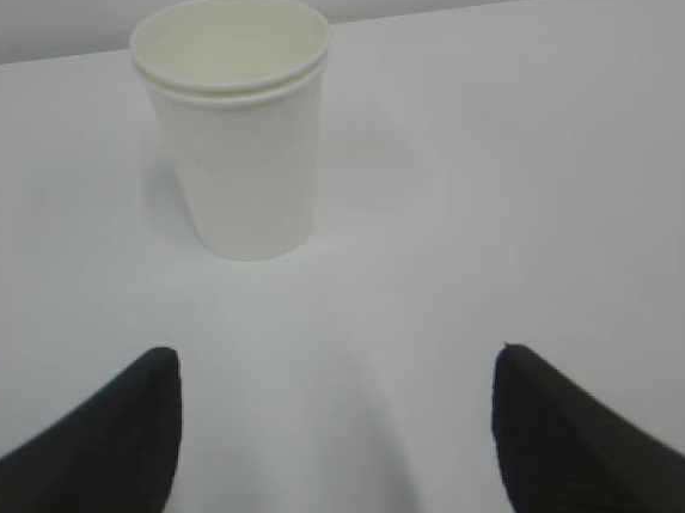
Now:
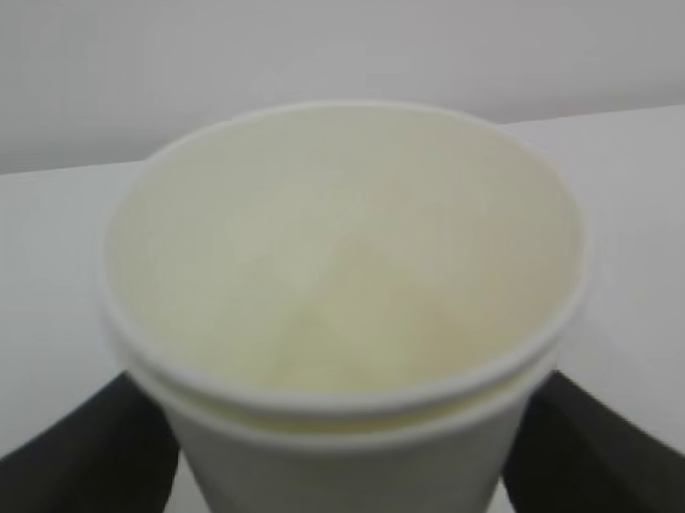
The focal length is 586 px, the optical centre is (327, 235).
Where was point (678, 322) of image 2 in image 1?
[437, 126]
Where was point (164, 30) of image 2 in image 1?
out of view
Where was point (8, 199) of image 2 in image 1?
[15, 81]
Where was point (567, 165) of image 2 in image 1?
[400, 46]
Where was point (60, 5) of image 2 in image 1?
out of view
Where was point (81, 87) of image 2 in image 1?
[54, 0]
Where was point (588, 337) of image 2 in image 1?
[386, 136]
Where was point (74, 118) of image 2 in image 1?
[49, 24]
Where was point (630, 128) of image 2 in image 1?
[448, 20]
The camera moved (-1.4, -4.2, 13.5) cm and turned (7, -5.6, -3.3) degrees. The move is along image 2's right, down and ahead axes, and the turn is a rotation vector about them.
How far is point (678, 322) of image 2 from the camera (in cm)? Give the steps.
In image 1: (437, 126)
Lens distortion: small
Without the rotation = (437, 126) rotated by (-7, 5.6, 3.3) degrees = (500, 205)
Shift in x = 500 − 678 = -178 px
Pixels from centre = 500 − 327 = 173 px
Depth = (focal length × move right − pixels from centre × move ahead) ÷ shift = (586 × (-1.4) − 173 × 13.5) ÷ (-178) = (-820.4 − 2335.5) ÷ (-178) = -3155.9 ÷ (-178) = 17.7 cm
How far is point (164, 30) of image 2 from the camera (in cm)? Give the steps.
In image 1: out of view, so can't triangulate
Depth by eye ≈ 27.2 cm
